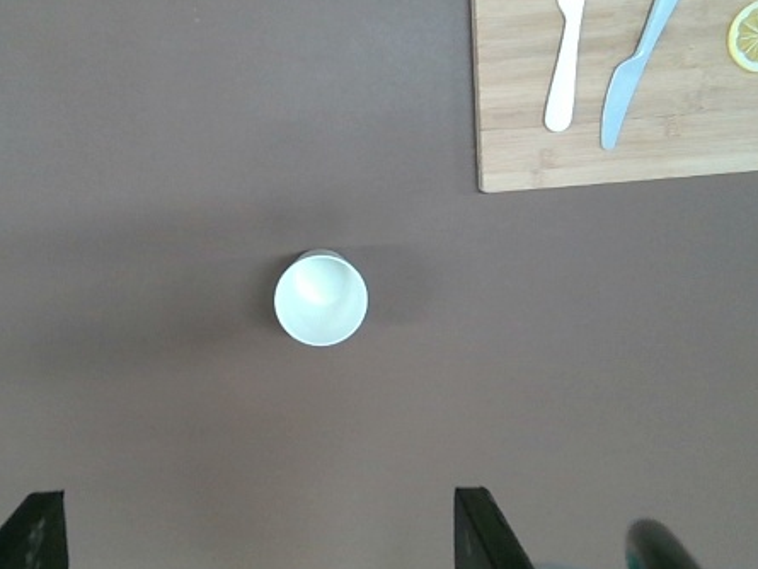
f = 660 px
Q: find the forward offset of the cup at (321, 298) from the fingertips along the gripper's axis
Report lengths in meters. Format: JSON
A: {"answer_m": 0.44}
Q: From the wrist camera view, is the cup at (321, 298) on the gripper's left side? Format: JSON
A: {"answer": false}
